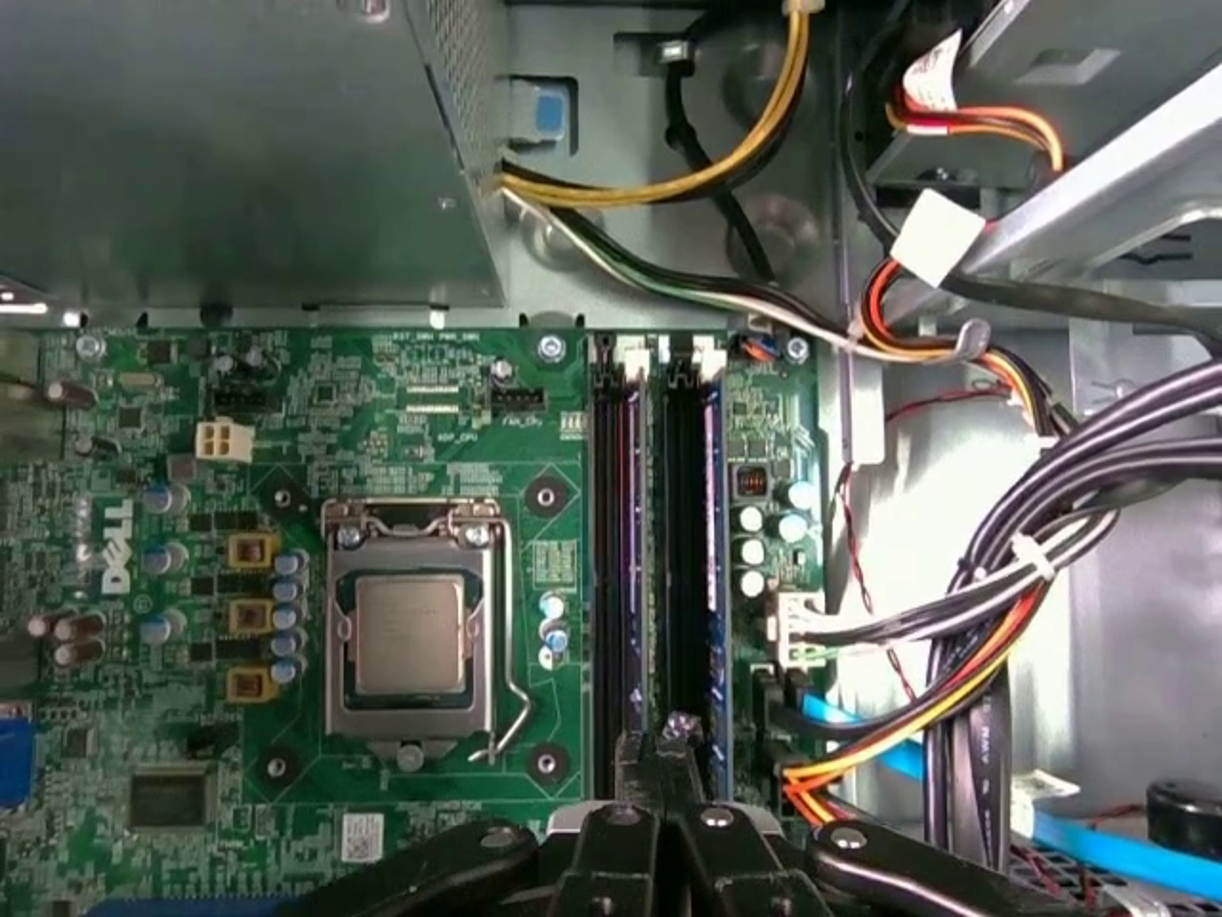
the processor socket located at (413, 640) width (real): 1.2 in
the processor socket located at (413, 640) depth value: 8.2 in
